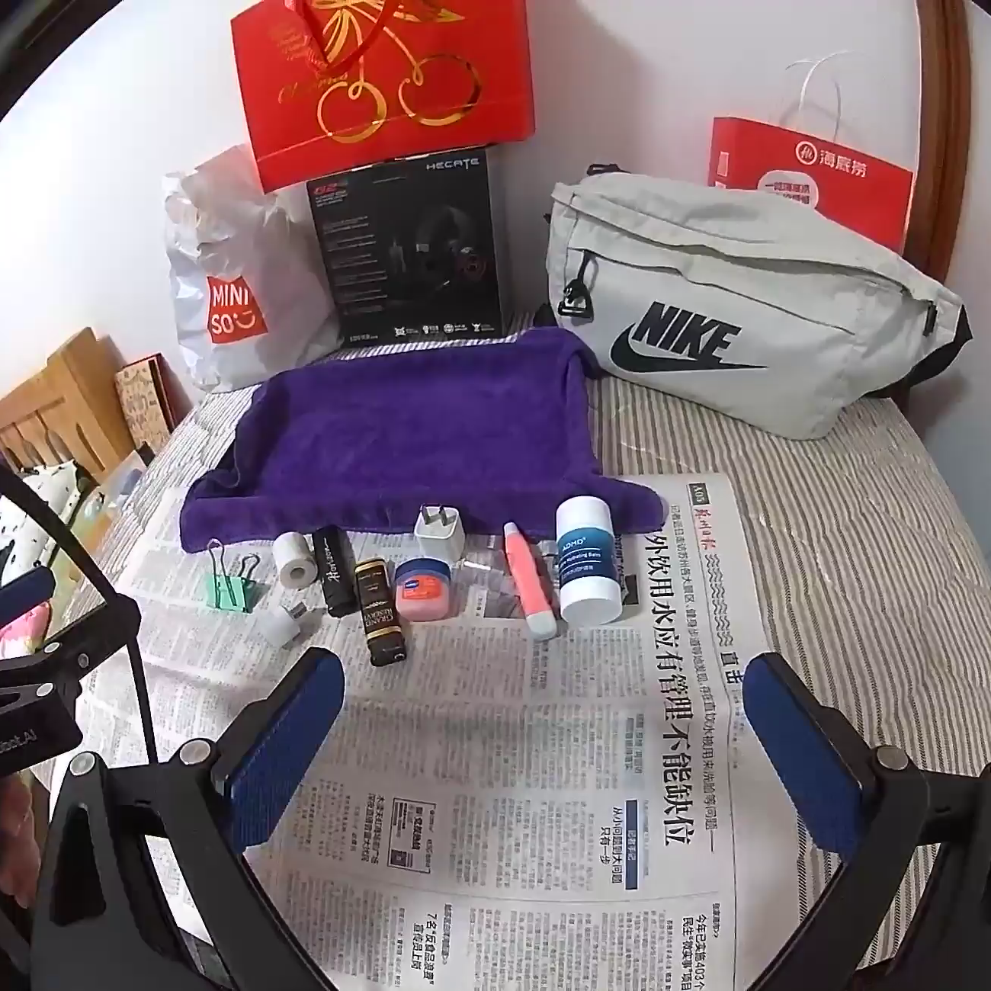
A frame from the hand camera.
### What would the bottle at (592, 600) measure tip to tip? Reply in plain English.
I make the bottle at (592, 600) about 3.2 inches.

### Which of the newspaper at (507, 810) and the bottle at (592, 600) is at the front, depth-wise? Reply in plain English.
It's the newspaper.

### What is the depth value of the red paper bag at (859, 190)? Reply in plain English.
Around 12.9 inches.

